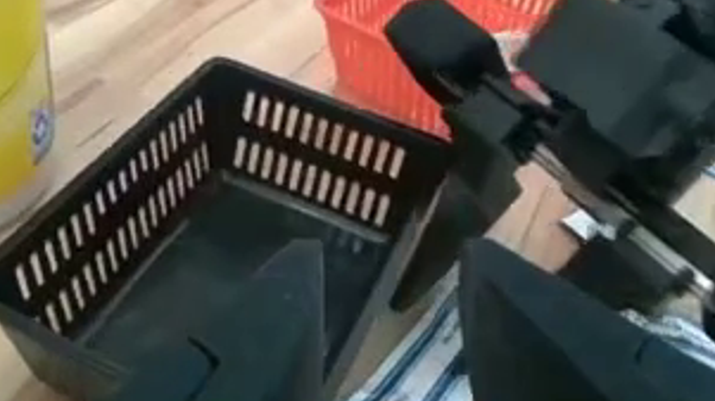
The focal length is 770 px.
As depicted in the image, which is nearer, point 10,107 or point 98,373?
point 98,373

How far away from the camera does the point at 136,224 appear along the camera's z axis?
0.304 meters

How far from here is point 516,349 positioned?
0.279ft

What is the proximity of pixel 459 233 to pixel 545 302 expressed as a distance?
21.7 centimetres

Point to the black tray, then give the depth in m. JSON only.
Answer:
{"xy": [203, 224], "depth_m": 0.337}

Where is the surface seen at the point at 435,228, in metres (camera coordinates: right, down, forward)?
(0.030, 0.011, 0.300)

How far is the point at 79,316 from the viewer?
283 millimetres

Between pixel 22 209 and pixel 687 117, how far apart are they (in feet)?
0.847

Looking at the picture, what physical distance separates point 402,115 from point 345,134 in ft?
0.220

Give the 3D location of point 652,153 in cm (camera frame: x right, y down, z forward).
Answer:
(8.4, -1.4, 22.4)

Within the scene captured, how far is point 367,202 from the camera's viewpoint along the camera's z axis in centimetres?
35.1

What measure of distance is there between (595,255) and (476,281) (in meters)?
0.181

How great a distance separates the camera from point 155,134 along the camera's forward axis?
30.4 cm

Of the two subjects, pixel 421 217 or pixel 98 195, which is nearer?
pixel 98 195

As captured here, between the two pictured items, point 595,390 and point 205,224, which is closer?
point 595,390

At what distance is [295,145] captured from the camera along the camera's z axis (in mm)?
339

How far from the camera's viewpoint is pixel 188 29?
45.6cm

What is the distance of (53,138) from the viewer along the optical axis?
1.097 ft
